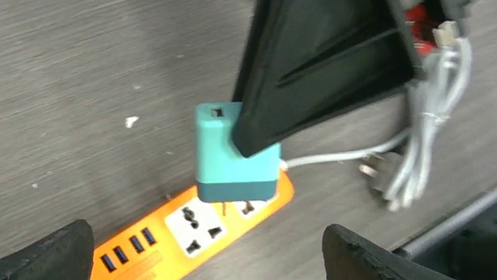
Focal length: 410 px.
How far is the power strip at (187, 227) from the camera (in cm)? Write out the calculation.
Actual size ≈ 5.0 cm
Edge pixels: (168, 200), (209, 258)
Size in the image = sqrt((209 - 168)^2 + (258 - 200)^2) = 71 px
Depth = focal length * actual size / size in the image = 410 * 5.0 / 71 = 28.9 cm
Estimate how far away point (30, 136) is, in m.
0.28
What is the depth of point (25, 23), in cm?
29.1
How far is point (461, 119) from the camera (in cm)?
41.3
